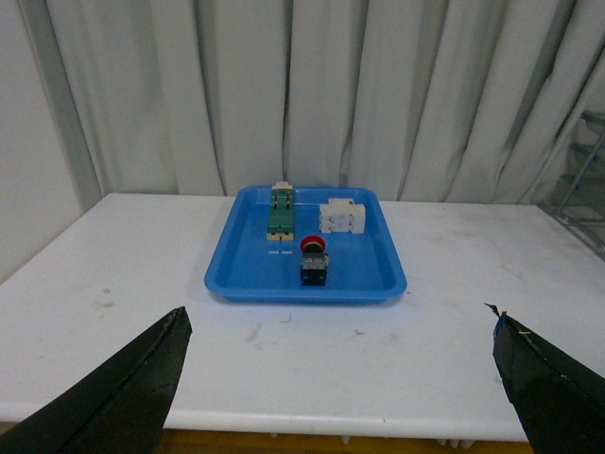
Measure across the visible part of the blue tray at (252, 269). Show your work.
Actual size ≈ 25.8 cm
Edge pixels: (218, 242), (393, 247)
Size in the image = √((393 - 218)² + (247 - 242)²) = 175 px
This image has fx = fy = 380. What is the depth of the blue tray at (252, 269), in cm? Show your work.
Distance from the camera = focal length · actual size / size in the image = 380 · 25.8 / 175 = 56.0 cm
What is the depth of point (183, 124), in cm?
66.1
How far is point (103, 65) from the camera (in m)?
0.617
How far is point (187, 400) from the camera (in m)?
0.371
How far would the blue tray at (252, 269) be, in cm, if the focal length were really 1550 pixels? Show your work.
Distance from the camera = focal length · actual size / size in the image = 1550 · 25.8 / 175 = 228.5 cm
